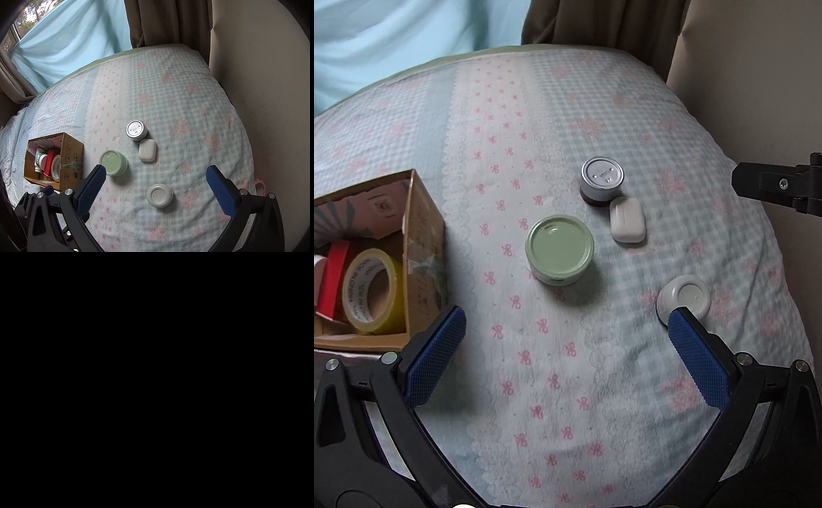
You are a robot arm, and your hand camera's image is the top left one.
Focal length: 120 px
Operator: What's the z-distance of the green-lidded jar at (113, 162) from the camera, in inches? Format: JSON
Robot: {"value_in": 10.9}
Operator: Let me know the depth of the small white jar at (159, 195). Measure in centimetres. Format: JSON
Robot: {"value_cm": 22.1}
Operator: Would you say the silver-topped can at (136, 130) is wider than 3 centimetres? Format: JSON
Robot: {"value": true}
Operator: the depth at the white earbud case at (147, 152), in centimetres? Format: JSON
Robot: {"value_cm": 29.5}
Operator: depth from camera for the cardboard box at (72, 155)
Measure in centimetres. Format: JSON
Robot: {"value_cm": 28.6}
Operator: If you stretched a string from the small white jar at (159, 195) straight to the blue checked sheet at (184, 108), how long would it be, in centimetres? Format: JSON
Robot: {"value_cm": 24.9}
